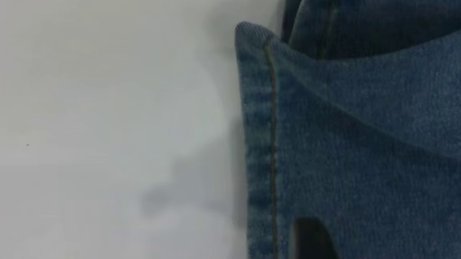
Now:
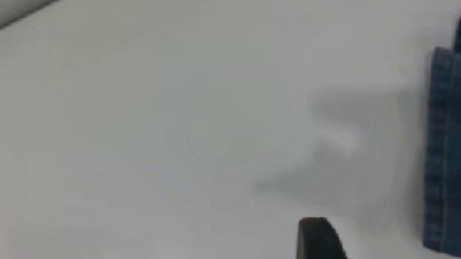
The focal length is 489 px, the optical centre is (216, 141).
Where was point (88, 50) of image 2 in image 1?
out of view
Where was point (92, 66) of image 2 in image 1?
out of view
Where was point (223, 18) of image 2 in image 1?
out of view
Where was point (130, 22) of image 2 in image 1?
out of view
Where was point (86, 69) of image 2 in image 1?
out of view
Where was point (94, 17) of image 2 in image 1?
out of view
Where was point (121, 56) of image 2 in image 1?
out of view
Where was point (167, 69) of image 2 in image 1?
out of view
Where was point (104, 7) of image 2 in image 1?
out of view
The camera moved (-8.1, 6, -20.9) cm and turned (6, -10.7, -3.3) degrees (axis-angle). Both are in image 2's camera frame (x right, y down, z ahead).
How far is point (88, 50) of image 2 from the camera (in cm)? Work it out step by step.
Match in image 1: out of view, so can't triangulate
Depth ~ 48.9 cm
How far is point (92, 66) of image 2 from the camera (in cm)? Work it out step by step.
Match in image 1: out of view, so can't triangulate
Depth ~ 48.4 cm
